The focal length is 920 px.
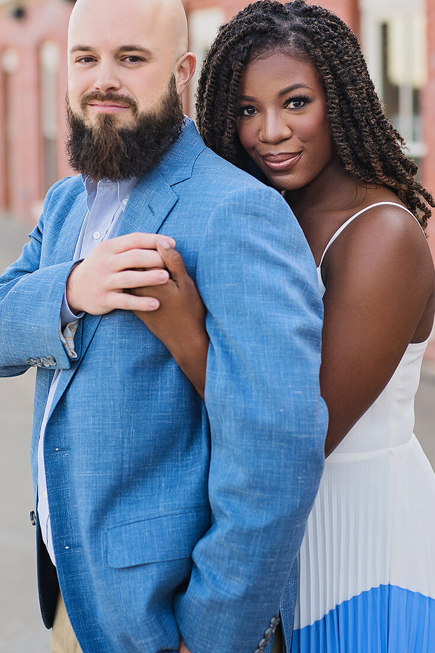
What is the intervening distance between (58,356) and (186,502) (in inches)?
12.8

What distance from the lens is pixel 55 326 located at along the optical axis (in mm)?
1551

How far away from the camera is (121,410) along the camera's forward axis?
152 cm

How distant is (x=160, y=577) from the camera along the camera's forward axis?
151cm

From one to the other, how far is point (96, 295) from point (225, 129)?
55 centimetres

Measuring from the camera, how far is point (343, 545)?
5.98 feet

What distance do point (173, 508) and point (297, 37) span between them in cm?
92

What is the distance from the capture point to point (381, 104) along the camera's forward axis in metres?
1.90

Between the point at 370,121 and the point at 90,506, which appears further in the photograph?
the point at 370,121

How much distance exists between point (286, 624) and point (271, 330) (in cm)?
63

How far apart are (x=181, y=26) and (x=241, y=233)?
424 millimetres

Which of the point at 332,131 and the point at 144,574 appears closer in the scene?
the point at 144,574

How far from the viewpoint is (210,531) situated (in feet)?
4.82

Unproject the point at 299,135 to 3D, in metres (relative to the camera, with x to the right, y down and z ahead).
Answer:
(0.16, -0.37, 1.79)

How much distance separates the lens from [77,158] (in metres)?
1.64

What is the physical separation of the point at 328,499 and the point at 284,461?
0.45 metres

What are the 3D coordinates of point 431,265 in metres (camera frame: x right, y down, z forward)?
(0.40, -0.12, 1.73)

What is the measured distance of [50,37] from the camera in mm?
15511

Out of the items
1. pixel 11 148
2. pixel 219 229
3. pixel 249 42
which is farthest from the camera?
pixel 11 148

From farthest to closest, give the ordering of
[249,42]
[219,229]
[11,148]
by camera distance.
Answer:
[11,148] → [249,42] → [219,229]

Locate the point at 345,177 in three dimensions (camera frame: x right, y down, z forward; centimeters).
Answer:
(26, -30, 185)

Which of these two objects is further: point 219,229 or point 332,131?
point 332,131

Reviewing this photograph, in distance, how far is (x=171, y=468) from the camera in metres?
1.55
